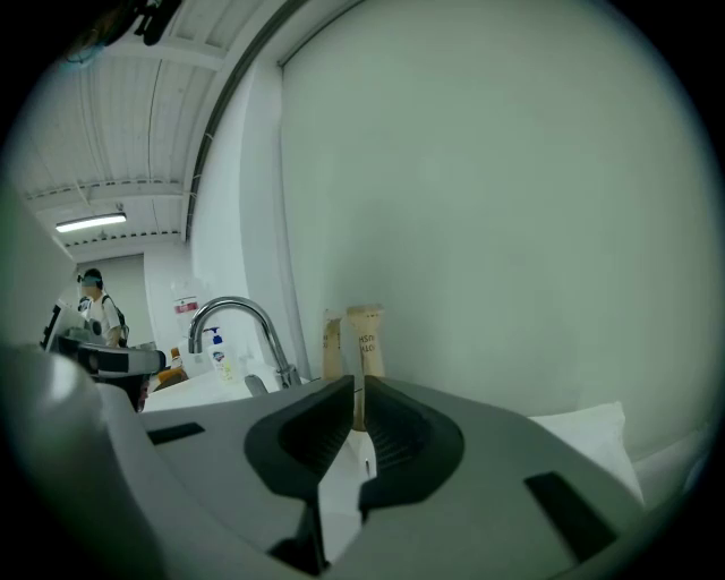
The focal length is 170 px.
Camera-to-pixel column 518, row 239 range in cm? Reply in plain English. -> Somewhere near 22.1 centimetres.
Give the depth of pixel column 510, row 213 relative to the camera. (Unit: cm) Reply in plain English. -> Roughly 22.1 centimetres from the viewpoint.
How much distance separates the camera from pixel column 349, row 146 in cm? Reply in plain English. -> Approximately 38.3 centimetres.
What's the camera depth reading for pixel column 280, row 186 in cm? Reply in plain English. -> 57.5 centimetres or so.
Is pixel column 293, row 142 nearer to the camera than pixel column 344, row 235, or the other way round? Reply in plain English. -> pixel column 344, row 235
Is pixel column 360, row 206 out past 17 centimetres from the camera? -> Yes.
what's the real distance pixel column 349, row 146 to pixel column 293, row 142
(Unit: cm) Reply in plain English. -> I get 32.3 centimetres.
